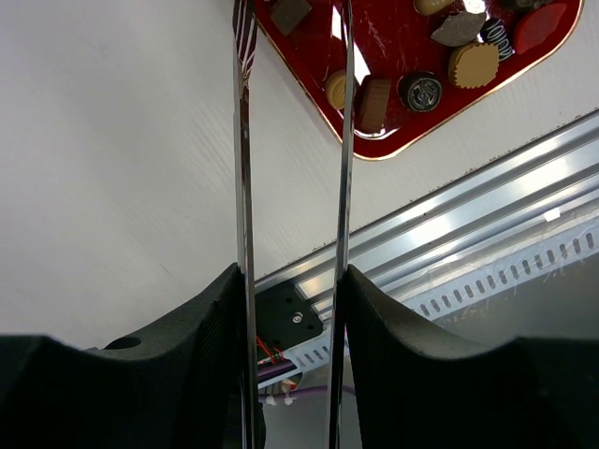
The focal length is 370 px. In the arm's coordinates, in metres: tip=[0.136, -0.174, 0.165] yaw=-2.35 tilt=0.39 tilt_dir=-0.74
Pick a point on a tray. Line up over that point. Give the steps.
Tray: at (396, 47)
Going straight down, the gripper lands at: (296, 157)
Offset right in the image ≈ 0.066 m
Offset up in the image ≈ 0.079 m
Image right, in the arm's axes = (cos(yaw), sin(yaw)) = (cos(-2.35), sin(-2.35)) = (-0.703, -0.711)
Image up, in the arm's axes = (-sin(yaw), cos(yaw)) = (0.711, -0.703)
Move = offset right × image right + offset up × image up = 0.066 × (-0.703, -0.711) + 0.079 × (0.711, -0.703) = (0.010, -0.102) m
New position = tip + move = (0.136, -0.174) + (0.010, -0.102) = (0.146, -0.276) m
Distance to move = √(0.010² + (-0.102)²) = 0.102 m
Lined up before the move (within 0.02 m)? 0.102 ≥ 0.02, so no
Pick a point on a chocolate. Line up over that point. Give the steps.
Chocolate: at (418, 89)
Going straight down, the gripper lands at: (296, 157)
Offset right in the image ≈ 0.082 m
Offset up in the image ≈ 0.054 m
Image right, in the arm's axes = (cos(yaw), sin(yaw)) = (cos(-2.35), sin(-2.35)) = (-0.703, -0.711)
Image up, in the arm's axes = (-sin(yaw), cos(yaw)) = (0.711, -0.703)
Move = offset right × image right + offset up × image up = 0.082 × (-0.703, -0.711) + 0.054 × (0.711, -0.703) = (-0.019, -0.096) m
New position = tip + move = (0.136, -0.174) + (-0.019, -0.096) = (0.117, -0.270) m
Distance to move = √((-0.019)² + (-0.096)²) = 0.098 m
Lined up before the move (within 0.02 m)? 0.098 ≥ 0.02, so no
